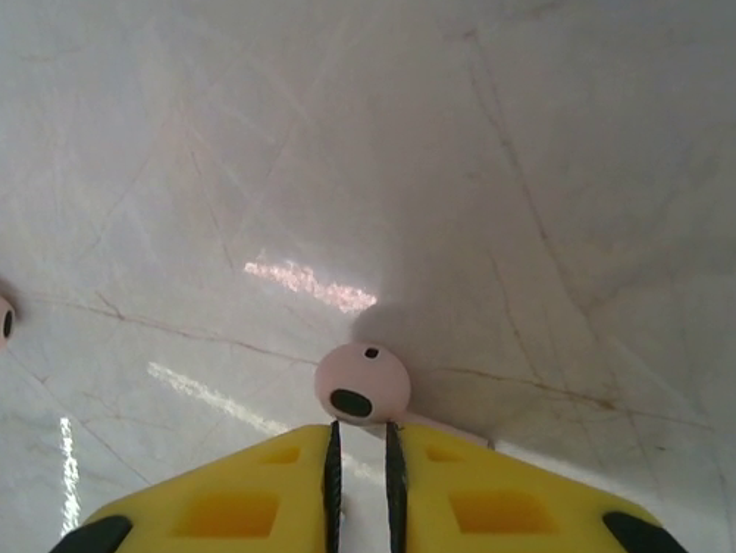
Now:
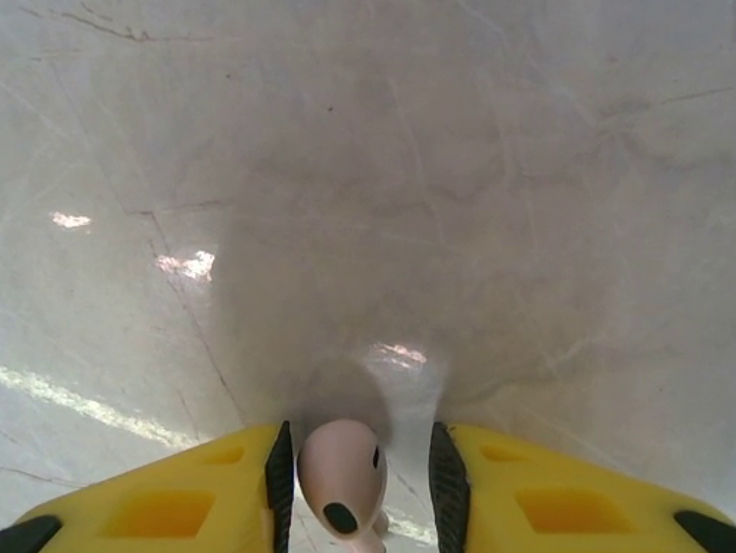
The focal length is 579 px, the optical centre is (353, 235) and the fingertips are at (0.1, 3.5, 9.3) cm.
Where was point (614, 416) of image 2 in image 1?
out of view
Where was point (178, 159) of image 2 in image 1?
out of view
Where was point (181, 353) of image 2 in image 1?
[496, 204]
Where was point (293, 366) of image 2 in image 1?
[632, 208]
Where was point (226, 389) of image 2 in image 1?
[547, 243]
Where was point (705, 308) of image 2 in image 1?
out of view
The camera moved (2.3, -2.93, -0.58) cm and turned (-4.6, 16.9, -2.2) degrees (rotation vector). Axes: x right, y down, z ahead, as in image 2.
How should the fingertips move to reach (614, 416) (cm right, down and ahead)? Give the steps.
Same point in image 1: out of view, so can't triangulate
Estimated depth ≈ 8.5 cm
Right of the camera = (x − centre x) × depth ÷ focal length = (614 − 353) × 8.5 ÷ 579 = 3.8 cm
Down from the camera = (y − centre y) × depth ÷ focal length = (416 − 235) × 8.5 ÷ 579 = 2.7 cm
Offset = (right, down, depth) − fingertips = (3.8, 2.7, 8.5) − (0.1, 3.5, 9.3) = (3.7, -0.8, -0.8) cm
Between the fingers? maybe
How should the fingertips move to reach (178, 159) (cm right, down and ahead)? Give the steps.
Same point in image 1: out of view, so can't triangulate
Estimated depth ≈ 7.7 cm
Right of the camera = (x − centre x) × depth ÷ focal length = (178 − 353) × 7.7 ÷ 579 = -2.3 cm
Down from the camera = (y − centre y) × depth ÷ focal length = (159 − 235) × 7.7 ÷ 579 = -1.0 cm
Offset = (right, down, depth) − fingertips = (-2.3, -1.0, 7.7) − (0.1, 3.5, 9.3) = (-2.4, -4.5, -1.6) cm
Between the fingers? no
